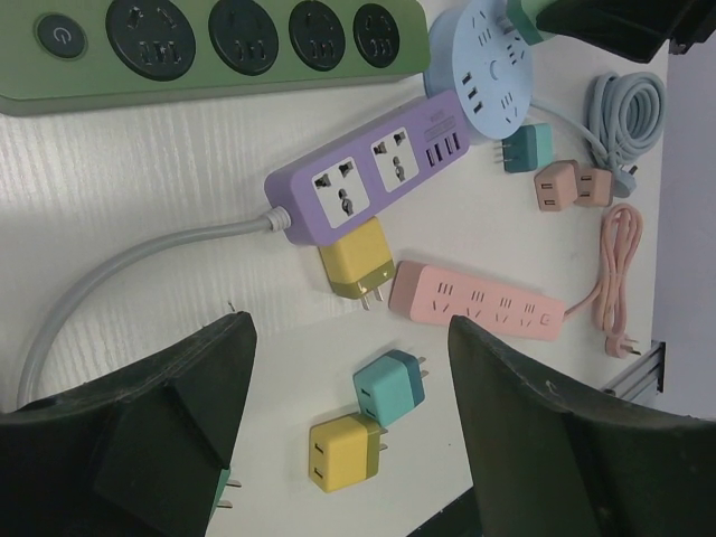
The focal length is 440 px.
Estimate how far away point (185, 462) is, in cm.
9.3
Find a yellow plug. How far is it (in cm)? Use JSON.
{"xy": [359, 263], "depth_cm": 28.4}
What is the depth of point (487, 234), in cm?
40.9
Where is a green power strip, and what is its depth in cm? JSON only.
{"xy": [73, 55], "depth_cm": 17.6}
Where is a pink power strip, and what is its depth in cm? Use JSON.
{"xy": [429, 293], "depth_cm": 32.6}
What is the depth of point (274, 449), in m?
0.290
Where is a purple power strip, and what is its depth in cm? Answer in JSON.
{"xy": [317, 187], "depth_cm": 25.9}
